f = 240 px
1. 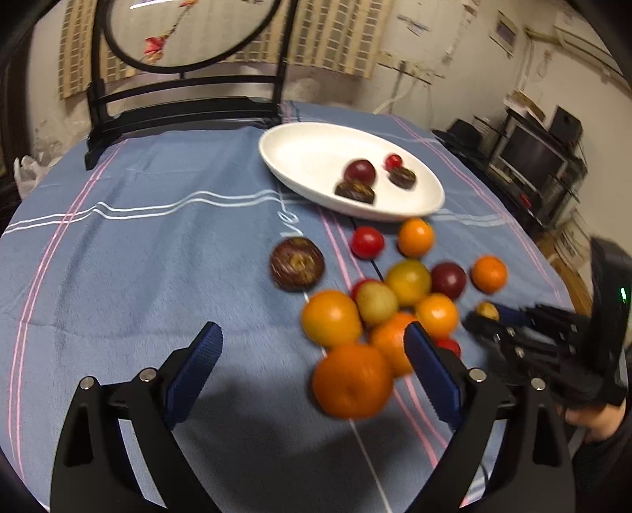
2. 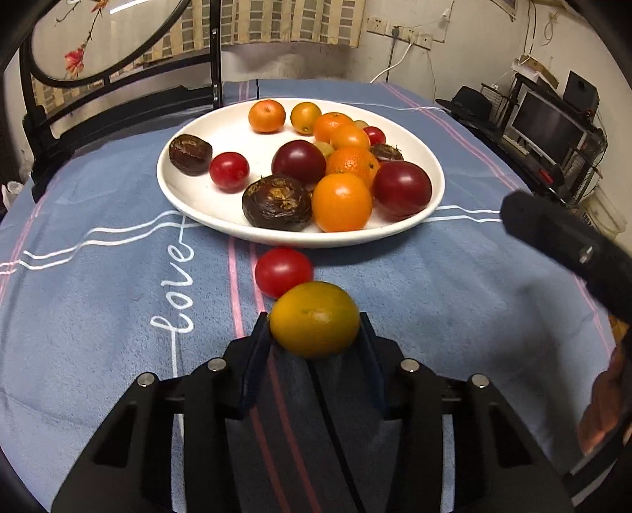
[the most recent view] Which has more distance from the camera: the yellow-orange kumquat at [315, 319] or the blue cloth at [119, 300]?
blue cloth

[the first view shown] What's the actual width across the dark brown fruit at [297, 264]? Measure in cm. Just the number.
4.0

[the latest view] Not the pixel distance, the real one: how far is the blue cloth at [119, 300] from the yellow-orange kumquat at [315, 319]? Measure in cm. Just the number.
12.7

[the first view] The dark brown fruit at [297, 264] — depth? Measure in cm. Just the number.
17.5

